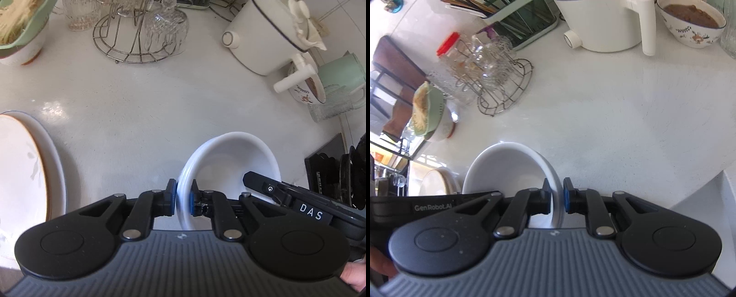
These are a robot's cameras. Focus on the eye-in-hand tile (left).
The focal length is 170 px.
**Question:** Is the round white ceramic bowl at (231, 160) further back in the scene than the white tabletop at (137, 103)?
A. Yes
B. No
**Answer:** B.

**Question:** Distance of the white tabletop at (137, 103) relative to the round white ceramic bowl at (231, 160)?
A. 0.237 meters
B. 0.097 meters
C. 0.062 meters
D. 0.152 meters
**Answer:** D.

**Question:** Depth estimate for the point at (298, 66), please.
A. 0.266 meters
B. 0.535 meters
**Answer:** A.

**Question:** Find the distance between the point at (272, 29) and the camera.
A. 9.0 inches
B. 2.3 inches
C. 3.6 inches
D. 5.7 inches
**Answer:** A.

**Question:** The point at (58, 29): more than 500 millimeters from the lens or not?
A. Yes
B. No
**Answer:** B.

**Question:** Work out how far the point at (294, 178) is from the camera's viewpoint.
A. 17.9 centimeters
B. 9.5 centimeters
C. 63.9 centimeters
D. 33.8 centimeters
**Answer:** D.

